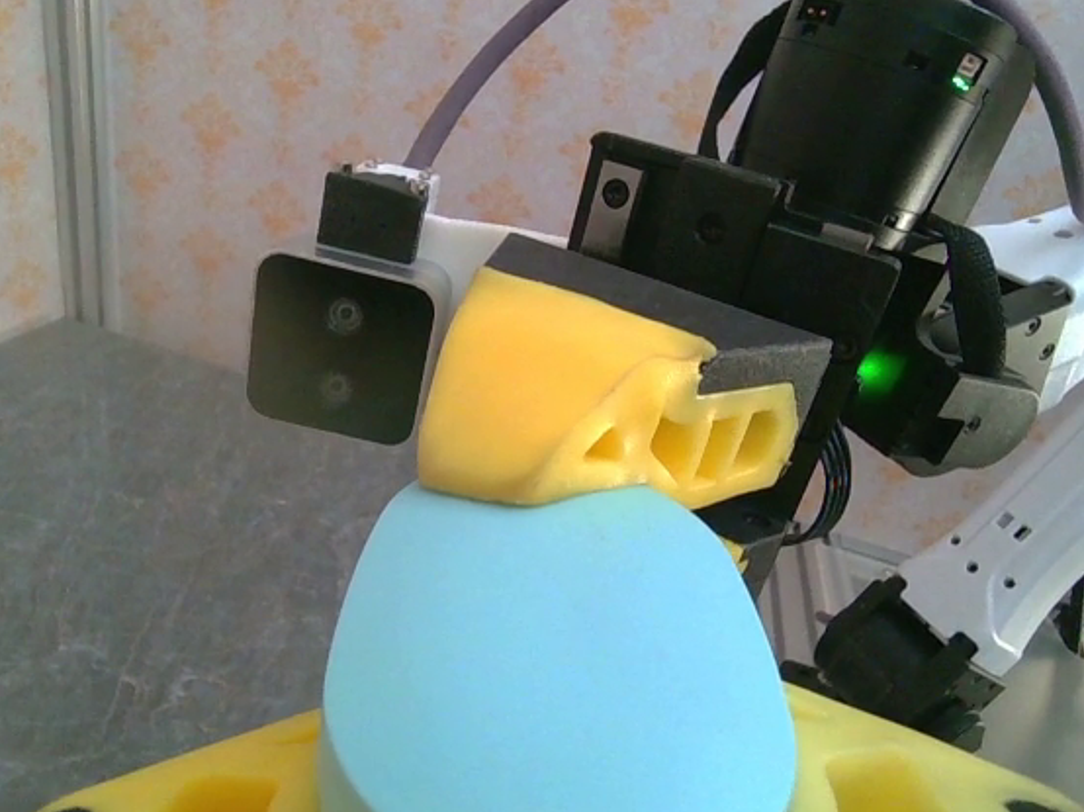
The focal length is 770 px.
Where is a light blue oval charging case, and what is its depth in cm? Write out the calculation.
Position in the image: (554, 705)
Endpoints: (325, 692), (783, 692)
Span in the image = 783 - 325 = 458 px
Actual span: about 3.7 cm
Distance = focal length * actual span / span in the image = 770 * 3.7 / 458 = 6.2 cm
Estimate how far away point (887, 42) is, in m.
0.179
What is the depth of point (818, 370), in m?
0.120
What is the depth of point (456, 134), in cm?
67.2
